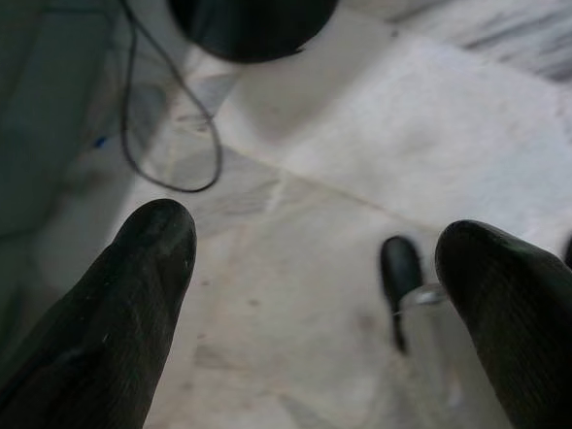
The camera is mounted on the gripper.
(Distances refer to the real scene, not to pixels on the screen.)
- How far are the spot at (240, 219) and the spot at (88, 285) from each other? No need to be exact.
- 62 centimeters
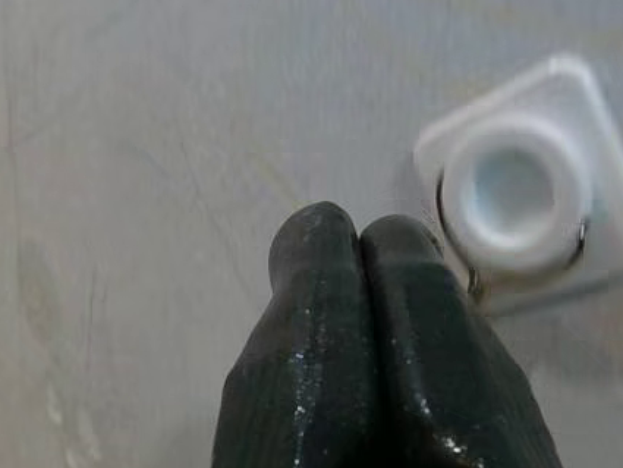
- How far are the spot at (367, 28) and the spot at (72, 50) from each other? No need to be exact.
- 17 centimeters
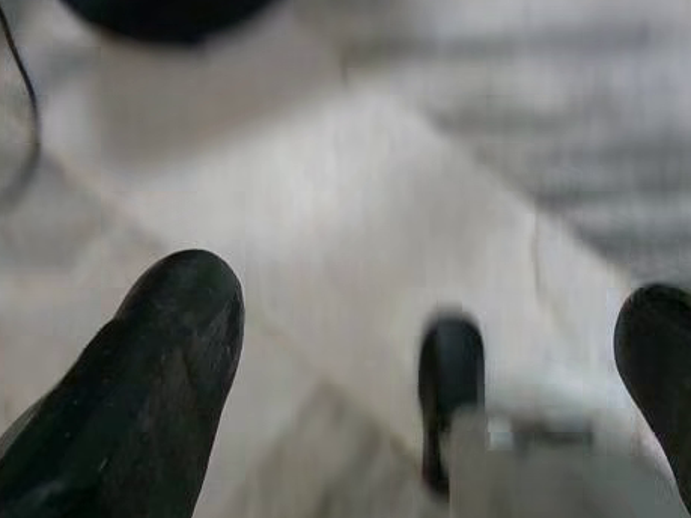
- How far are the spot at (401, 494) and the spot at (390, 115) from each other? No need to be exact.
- 41 centimeters
